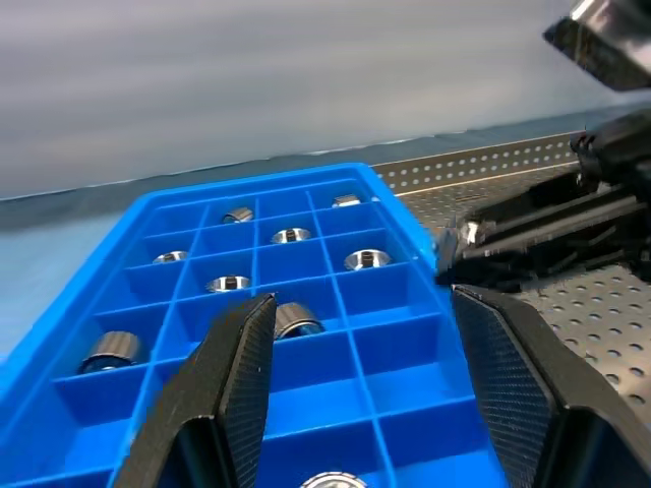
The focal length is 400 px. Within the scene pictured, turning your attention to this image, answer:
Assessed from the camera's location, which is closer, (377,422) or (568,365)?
(568,365)

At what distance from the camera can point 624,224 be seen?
12.9 cm

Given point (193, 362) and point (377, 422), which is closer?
point (193, 362)

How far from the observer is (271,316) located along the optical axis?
98 millimetres

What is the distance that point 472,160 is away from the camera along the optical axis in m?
0.564

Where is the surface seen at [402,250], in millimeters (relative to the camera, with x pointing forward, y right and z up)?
(285, 53, -4)

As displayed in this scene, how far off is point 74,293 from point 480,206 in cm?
25.1

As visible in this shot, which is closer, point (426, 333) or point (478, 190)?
point (426, 333)

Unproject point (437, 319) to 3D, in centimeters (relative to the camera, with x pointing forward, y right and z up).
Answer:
(22.6, 6.2, -4.2)

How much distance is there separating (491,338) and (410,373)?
0.167 metres

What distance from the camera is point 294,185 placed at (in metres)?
0.457

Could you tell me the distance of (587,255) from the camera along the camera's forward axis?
13.6cm

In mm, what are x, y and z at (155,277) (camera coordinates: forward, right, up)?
(326, -140, -26)

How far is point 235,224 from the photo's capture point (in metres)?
0.380

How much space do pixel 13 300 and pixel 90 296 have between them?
0.203 meters

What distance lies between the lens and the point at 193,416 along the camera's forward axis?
0.201 feet

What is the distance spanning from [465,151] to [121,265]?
17.90 inches

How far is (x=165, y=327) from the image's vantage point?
0.812 ft

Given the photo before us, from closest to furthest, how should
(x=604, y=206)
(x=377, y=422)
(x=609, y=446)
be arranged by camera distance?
(x=609, y=446) → (x=604, y=206) → (x=377, y=422)

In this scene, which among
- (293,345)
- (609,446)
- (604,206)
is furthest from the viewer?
(293,345)

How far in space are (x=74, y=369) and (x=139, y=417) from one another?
7.1cm

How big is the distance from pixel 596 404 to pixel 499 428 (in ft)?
0.076

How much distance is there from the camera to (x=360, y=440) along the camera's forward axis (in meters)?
0.170
